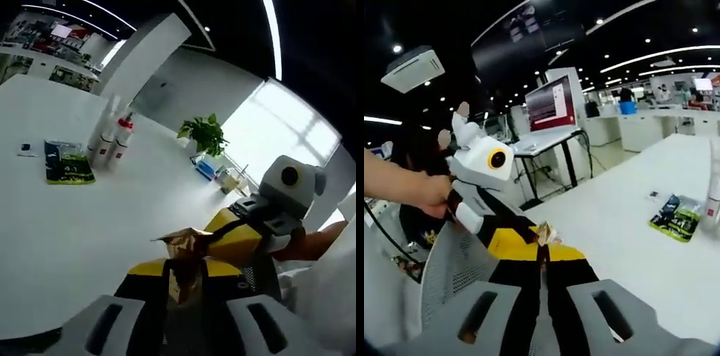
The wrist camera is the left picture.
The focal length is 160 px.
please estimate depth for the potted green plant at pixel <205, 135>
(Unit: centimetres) Around 114.8 centimetres
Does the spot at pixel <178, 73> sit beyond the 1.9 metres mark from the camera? Yes
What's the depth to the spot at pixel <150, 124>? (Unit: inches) Around 47.4 inches
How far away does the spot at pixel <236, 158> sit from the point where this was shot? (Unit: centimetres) Around 239.4 centimetres
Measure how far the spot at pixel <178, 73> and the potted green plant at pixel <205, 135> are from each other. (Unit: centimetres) Around 253.9 centimetres
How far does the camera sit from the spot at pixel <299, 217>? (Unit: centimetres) Around 13.6 centimetres
